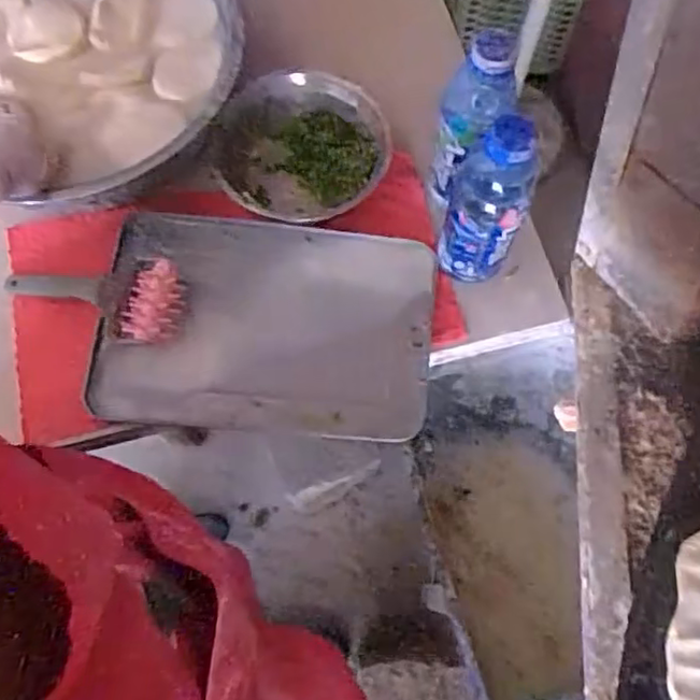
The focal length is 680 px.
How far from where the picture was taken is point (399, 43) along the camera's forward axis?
152.4cm

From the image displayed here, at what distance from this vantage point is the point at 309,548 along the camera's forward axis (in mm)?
1328

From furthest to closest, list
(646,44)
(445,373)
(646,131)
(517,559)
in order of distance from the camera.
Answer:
(445,373)
(517,559)
(646,131)
(646,44)

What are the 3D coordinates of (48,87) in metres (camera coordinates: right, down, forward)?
(-0.314, -0.274, 0.711)

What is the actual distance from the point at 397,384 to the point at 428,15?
1.107m

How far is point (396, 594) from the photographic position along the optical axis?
125.0 cm

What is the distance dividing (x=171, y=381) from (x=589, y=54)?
55.35 inches

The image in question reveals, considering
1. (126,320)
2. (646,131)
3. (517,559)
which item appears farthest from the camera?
(517,559)

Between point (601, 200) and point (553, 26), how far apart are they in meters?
1.248

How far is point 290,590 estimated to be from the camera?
50.41 inches

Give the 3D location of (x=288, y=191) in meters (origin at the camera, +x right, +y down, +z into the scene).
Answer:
(-0.068, -0.175, 0.751)

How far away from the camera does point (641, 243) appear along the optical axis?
1.738 feet

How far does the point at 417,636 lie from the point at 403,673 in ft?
0.277

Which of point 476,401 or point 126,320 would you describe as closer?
point 126,320

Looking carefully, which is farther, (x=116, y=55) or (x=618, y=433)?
(x=116, y=55)

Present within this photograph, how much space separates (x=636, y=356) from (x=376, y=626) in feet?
2.692

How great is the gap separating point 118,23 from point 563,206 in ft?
3.860

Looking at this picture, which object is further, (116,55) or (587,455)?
(116,55)

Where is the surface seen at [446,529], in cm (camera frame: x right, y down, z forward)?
(13.0, 24.1, 90.4)

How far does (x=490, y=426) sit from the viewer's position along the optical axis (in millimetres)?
943

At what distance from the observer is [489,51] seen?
0.563 m

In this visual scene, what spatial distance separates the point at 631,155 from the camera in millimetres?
468

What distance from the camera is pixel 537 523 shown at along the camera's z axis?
0.888 meters
